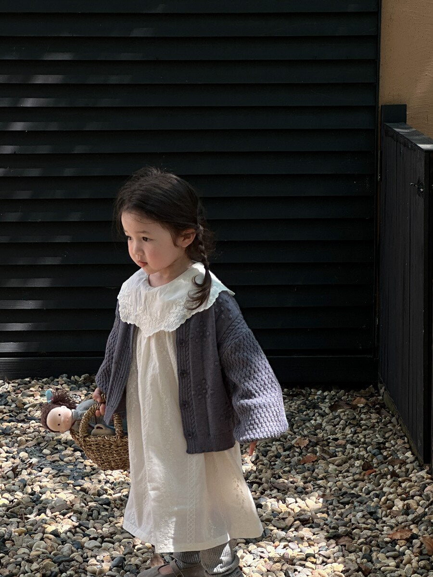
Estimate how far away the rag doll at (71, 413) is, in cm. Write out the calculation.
Opposite edges: (40, 413), (114, 420)
True span ≈ 25.3 cm
Apparent span = sqrt((114 - 40)^2 + (420 - 413)^2) = 74 px
Focal length ≈ 760 px
Depth = focal length * true span / apparent span = 760 * 25.3 / 74 = 259.8 cm
